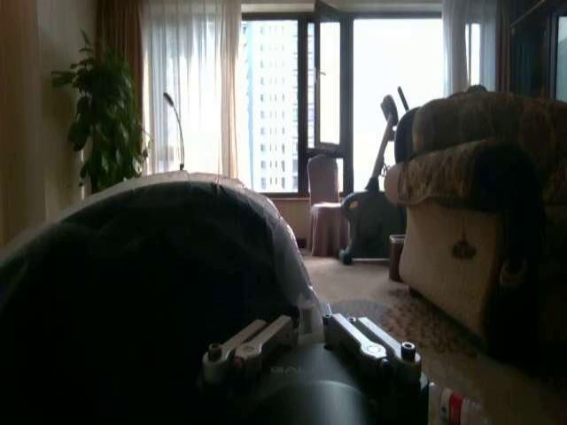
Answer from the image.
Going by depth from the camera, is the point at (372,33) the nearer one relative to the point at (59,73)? No.
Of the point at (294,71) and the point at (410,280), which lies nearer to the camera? The point at (410,280).
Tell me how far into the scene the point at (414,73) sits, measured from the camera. Roughly 12.3 ft.
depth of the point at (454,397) Roughly 2.6 ft.
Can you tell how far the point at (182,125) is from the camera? Roughly 11.6 ft.
